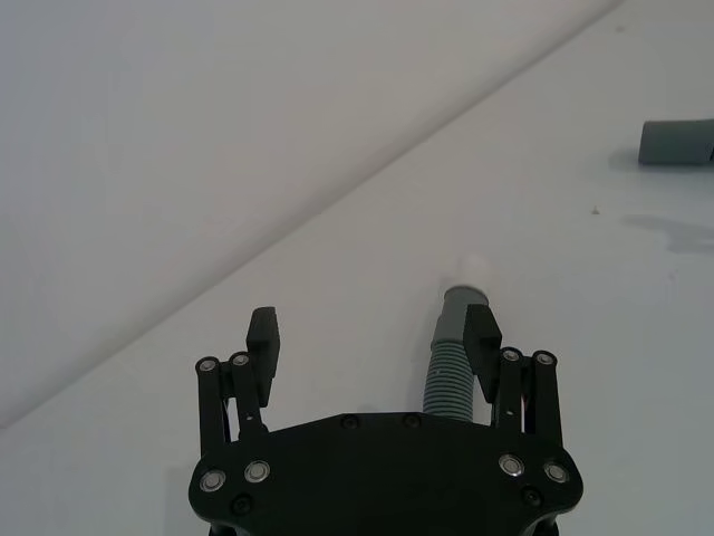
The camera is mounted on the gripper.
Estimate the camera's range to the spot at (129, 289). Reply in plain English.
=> From the viewpoint of this photo, the spot at (129, 289) is 32.7cm away.
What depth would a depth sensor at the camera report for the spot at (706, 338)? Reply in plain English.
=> The spot at (706, 338) is at a depth of 21.4cm.
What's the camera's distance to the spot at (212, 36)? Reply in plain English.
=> In camera coordinates, the spot at (212, 36) has a depth of 26.8cm.
